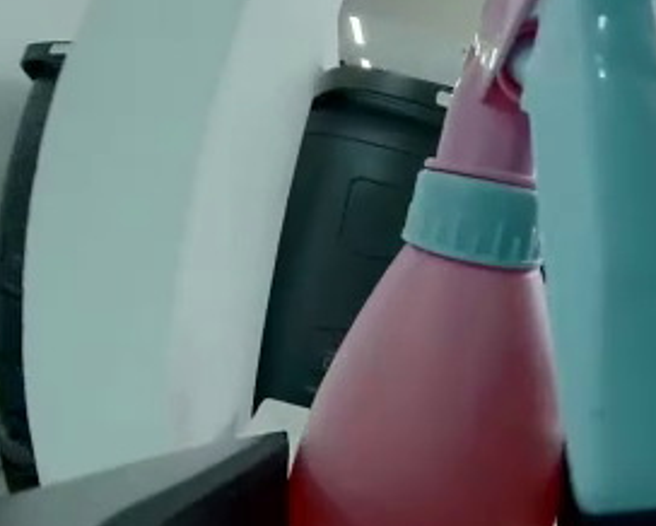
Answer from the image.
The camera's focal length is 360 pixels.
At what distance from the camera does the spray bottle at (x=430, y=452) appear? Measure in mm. Depth: 73 mm.
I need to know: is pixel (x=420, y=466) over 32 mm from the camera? yes
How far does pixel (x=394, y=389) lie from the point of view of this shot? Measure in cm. Approximately 7.9 cm.
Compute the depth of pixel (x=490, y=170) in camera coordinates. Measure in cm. Close to 7.4 cm.
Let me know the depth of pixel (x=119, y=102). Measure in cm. Somewhere near 33.4 cm.
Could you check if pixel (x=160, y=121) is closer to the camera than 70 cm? yes
